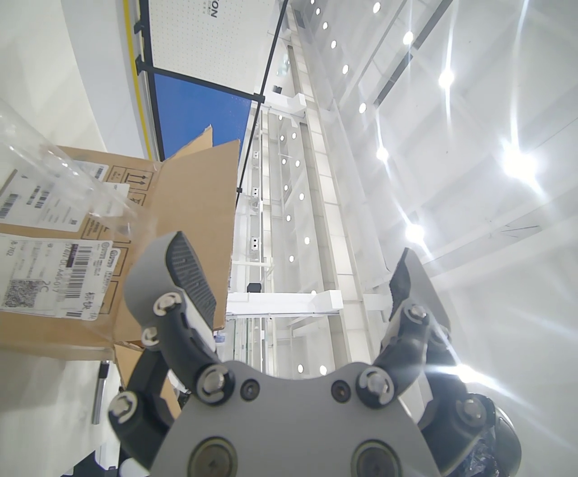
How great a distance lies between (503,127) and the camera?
2891 mm

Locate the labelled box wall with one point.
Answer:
(113, 225)

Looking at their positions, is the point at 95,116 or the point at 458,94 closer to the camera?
the point at 95,116

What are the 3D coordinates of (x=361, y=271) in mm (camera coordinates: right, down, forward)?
(1606, 800, 5217)

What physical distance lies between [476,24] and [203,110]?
4.46 meters

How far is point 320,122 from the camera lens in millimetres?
6629

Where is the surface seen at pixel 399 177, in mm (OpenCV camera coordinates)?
(2180, -1260, 4467)

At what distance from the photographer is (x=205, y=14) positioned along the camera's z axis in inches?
62.02

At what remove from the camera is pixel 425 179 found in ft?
13.21

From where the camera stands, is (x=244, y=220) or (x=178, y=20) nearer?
(x=178, y=20)

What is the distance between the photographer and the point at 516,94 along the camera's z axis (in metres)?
2.66

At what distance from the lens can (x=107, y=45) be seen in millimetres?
1316

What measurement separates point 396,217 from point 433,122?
1872 millimetres

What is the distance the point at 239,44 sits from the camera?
1.76 meters

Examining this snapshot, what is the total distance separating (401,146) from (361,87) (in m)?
2.14

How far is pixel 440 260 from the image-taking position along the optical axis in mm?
3838

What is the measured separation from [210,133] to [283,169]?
7.88 meters

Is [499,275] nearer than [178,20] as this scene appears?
No
